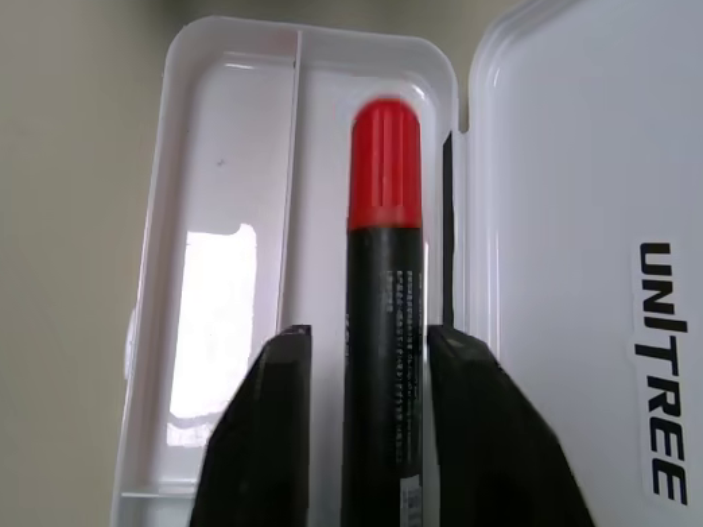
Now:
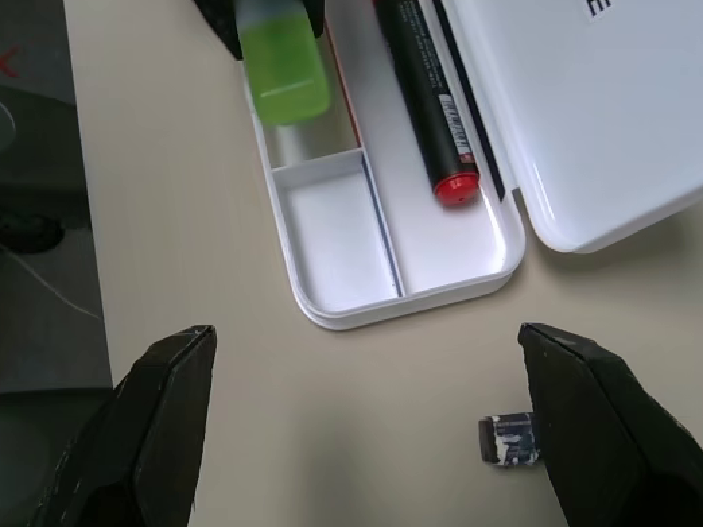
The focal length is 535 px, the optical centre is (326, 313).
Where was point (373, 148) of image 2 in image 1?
hidden
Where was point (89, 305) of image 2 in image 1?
hidden
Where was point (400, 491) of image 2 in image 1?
out of view
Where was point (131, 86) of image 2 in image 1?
out of view
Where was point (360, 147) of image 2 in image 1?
hidden
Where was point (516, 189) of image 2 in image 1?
out of view
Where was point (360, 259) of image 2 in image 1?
out of view
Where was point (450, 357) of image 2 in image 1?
out of view
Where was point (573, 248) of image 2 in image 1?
out of view
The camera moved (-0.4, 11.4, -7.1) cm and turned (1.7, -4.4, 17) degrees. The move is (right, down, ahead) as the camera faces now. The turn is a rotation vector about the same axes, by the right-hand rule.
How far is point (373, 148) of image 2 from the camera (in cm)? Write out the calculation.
In image 1: hidden, so can't triangulate
Depth ≈ 21.2 cm
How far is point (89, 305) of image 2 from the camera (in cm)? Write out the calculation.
In image 1: hidden, so can't triangulate
Depth ≈ 104.6 cm
